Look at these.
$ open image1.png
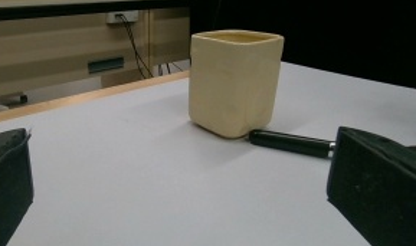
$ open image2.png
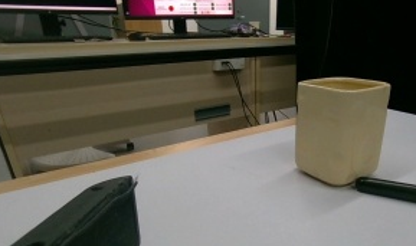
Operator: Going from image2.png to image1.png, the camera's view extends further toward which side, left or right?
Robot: right
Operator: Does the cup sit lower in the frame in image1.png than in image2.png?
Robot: no
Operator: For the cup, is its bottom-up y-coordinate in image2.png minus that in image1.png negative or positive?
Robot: negative
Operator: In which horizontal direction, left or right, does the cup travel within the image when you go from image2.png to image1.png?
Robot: left
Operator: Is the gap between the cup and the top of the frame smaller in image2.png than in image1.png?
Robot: no
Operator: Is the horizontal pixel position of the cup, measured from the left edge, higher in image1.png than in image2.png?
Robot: no
